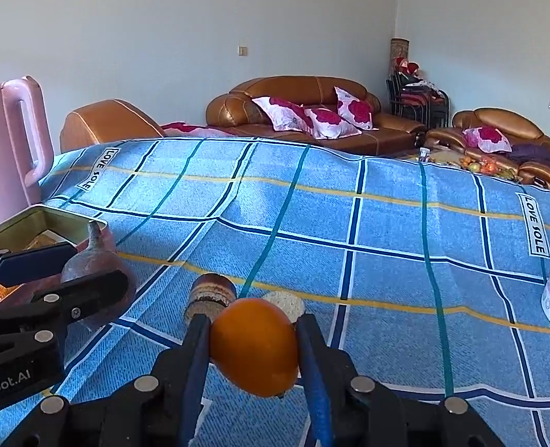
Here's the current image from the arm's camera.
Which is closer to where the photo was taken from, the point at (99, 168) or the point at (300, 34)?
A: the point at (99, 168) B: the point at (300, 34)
A
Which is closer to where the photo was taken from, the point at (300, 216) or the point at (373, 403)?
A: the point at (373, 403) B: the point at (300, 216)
A
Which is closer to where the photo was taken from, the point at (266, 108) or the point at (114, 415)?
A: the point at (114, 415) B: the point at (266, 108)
A
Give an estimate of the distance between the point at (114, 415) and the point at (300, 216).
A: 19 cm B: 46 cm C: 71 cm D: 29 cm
D
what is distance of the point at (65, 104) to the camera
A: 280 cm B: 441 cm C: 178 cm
C
